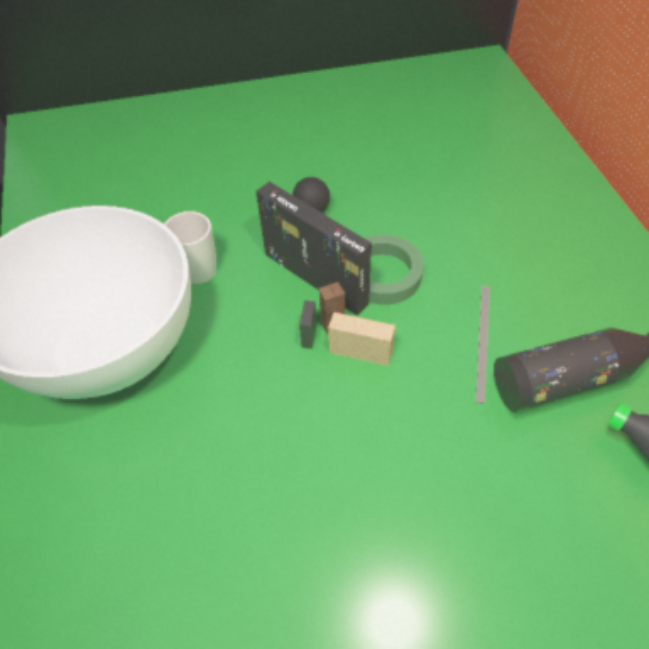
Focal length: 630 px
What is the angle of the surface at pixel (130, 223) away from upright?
approximately 5 degrees
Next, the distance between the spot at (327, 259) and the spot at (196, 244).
approximately 16.7cm
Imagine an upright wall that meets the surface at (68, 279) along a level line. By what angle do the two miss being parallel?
approximately 35 degrees
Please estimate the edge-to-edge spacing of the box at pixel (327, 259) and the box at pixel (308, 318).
approximately 4.5cm
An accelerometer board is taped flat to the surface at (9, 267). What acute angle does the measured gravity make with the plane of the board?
approximately 12 degrees
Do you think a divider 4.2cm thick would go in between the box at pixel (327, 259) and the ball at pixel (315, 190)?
yep
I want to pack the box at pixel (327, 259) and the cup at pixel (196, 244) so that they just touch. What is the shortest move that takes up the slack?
approximately 6.4cm
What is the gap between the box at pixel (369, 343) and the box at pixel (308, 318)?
approximately 2.2cm
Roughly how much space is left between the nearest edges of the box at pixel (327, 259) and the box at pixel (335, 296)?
approximately 1.6cm
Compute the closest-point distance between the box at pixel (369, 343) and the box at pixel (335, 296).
approximately 0.9cm
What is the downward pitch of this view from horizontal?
approximately 53 degrees
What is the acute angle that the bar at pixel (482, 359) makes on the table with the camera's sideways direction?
approximately 79 degrees
